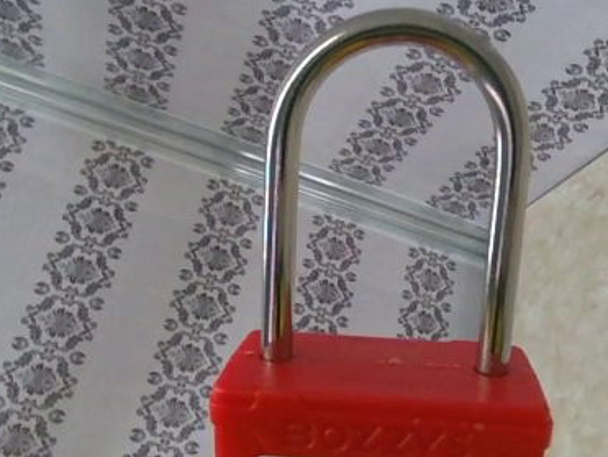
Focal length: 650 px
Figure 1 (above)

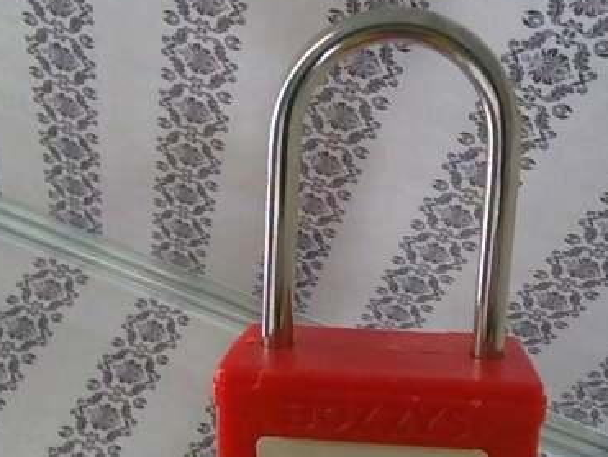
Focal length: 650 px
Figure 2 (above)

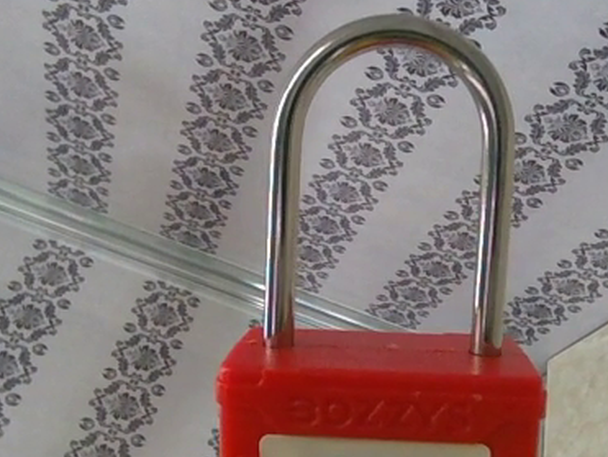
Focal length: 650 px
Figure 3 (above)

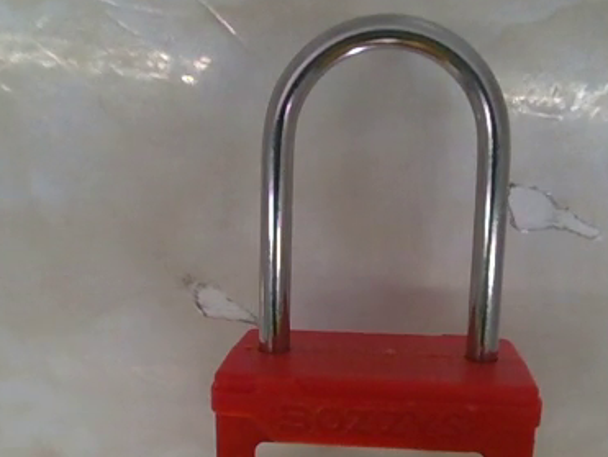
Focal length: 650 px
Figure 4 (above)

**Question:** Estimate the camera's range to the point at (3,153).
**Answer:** 10.2 centimeters

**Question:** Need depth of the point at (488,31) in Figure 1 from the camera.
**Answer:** 56.4 centimeters

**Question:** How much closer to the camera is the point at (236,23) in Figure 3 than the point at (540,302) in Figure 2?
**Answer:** 13.0 centimeters

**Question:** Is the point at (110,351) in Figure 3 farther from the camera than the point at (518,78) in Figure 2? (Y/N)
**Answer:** Y

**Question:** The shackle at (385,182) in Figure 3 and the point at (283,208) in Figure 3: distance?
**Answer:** 55.4 centimeters

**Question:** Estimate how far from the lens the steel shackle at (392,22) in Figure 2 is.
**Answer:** 8.3 centimeters

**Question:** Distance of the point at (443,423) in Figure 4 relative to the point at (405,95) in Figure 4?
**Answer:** 4.8 centimeters

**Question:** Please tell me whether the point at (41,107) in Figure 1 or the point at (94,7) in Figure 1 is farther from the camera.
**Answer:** the point at (41,107) in Figure 1

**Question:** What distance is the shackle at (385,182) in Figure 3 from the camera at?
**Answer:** 62.8 centimeters

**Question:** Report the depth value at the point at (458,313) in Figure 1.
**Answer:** 81.7 centimeters

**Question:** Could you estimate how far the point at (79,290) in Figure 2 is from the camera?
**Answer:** 80.4 centimeters

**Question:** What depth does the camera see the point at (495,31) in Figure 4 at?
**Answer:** 9.1 centimeters

